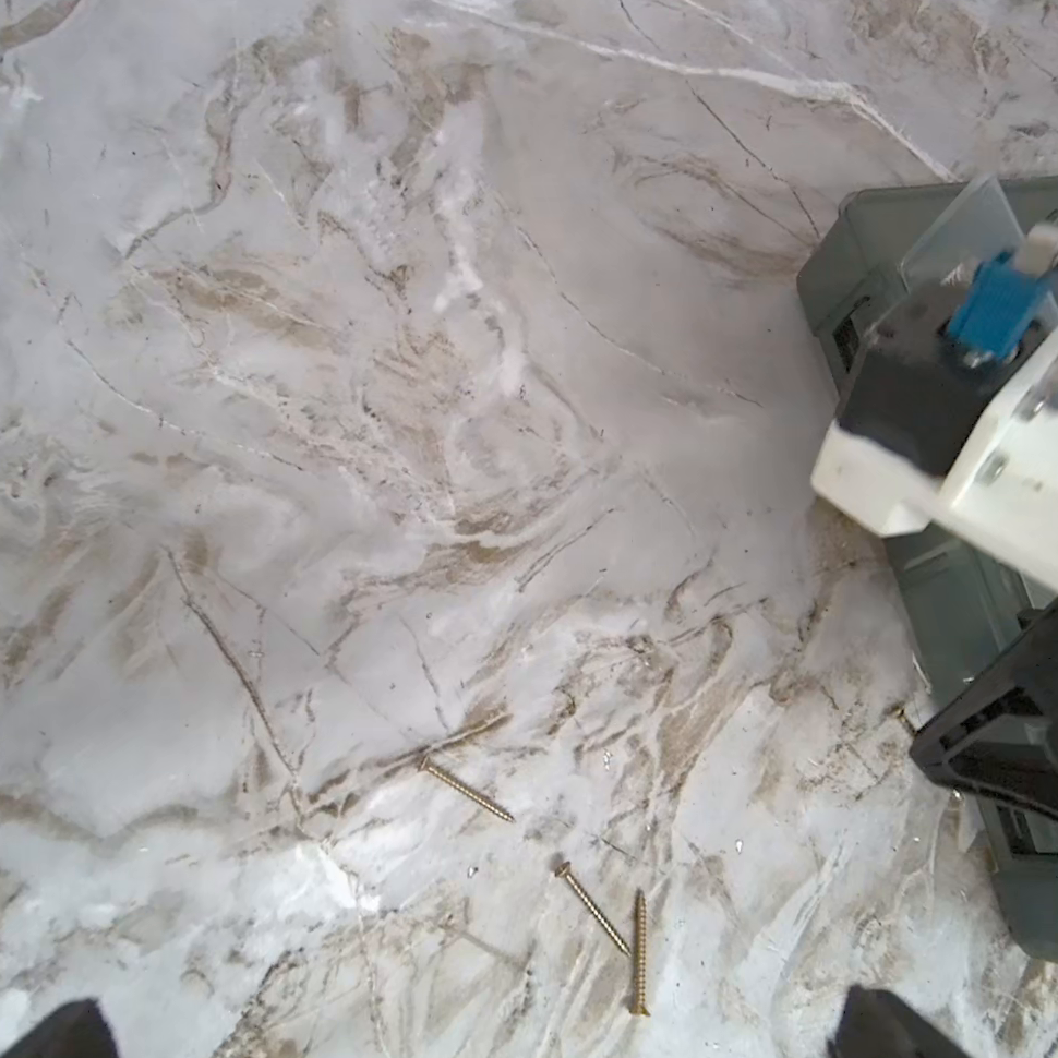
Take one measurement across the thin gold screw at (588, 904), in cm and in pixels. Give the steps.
Actual size ~ 3.7 cm
Edges: (559, 865), (624, 953)
Size in the image = sqrt((624 - 559)**2 + (953 - 865)**2) = 109 px
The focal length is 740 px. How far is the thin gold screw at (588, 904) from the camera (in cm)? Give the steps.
Depth = focal length * actual size / size in the image = 740 * 3.7 / 109 = 25.1 cm
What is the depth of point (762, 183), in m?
0.363
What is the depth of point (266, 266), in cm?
30.9
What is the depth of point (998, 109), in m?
0.403
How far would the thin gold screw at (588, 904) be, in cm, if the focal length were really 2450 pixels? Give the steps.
Depth = focal length * actual size / size in the image = 2450 * 3.7 / 109 = 83.2 cm
